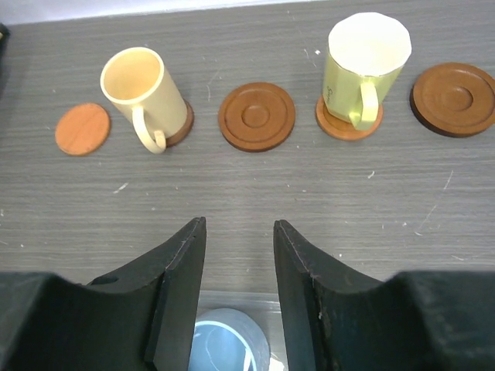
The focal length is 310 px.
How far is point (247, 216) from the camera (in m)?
0.394
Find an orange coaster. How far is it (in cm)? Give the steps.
Pixel: (83, 129)
Edges: (62, 150), (104, 108)
Size in the image = sqrt((104 - 62)^2 + (150 - 108)^2) = 59 px
Actual size: about 8.9 cm
Depth = focal length * actual size / size in the image = 310 * 8.9 / 59 = 46.8 cm
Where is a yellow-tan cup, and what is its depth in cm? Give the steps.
Pixel: (136, 81)
Edges: (124, 114), (171, 78)
Size in the image = sqrt((171 - 124)^2 + (114 - 78)^2) = 59 px
Actual size: about 7.4 cm
Depth = focal length * actual size / size in the image = 310 * 7.4 / 59 = 38.9 cm
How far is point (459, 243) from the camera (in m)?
0.350
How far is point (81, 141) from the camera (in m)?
0.458
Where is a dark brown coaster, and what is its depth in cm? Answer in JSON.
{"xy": [452, 96], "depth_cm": 40.1}
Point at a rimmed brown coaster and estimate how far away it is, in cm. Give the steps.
Pixel: (257, 115)
Edges: (218, 117), (295, 117)
Size in the image = 295 - 218 = 77 px
Actual size: about 10.8 cm
Depth = focal length * actual size / size in the image = 310 * 10.8 / 77 = 43.5 cm
